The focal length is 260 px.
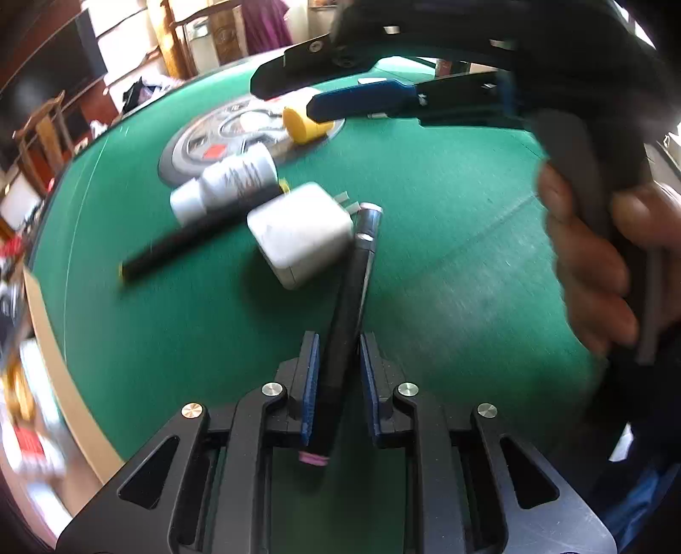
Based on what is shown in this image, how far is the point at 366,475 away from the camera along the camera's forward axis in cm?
9.3

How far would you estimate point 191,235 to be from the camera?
15.0 cm

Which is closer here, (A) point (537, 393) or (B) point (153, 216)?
(A) point (537, 393)

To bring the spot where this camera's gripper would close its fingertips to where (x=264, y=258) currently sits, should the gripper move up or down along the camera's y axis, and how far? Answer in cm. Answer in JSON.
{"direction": "up", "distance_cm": 4.7}

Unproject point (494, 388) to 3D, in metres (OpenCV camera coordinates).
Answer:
(0.079, 0.055, 0.107)

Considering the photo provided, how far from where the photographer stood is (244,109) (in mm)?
262

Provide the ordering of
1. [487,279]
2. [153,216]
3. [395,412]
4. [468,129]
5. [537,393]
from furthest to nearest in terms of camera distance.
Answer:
[468,129], [153,216], [487,279], [537,393], [395,412]

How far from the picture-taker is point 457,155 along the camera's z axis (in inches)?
7.69

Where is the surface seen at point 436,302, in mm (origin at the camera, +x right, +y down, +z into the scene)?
(53, 13, 132)

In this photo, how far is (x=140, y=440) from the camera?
9.6 cm

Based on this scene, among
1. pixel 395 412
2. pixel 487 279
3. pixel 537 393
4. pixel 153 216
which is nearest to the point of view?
pixel 395 412

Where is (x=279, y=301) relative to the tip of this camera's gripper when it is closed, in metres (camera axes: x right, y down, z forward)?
(-0.030, -0.022, 0.006)

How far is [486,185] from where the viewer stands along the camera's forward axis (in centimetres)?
17.6

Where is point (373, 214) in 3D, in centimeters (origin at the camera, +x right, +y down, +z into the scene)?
(2.0, -3.6, 14.4)

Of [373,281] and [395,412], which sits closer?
[395,412]

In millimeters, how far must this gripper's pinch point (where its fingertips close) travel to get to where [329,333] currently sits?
18

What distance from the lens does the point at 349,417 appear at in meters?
0.11

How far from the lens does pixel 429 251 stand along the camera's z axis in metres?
0.15

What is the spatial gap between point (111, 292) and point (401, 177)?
23.9 cm

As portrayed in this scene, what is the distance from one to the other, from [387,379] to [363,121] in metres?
0.24

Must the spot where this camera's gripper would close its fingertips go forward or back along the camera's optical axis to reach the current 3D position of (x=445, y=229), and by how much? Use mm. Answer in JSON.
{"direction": "forward", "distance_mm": 25}

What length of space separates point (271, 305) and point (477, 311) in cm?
11.1

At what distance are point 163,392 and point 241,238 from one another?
4.17 inches

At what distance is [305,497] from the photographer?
0.09m

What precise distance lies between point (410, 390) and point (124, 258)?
21.9 cm

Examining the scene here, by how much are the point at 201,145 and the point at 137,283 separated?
0.17 m

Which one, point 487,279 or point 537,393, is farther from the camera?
point 487,279
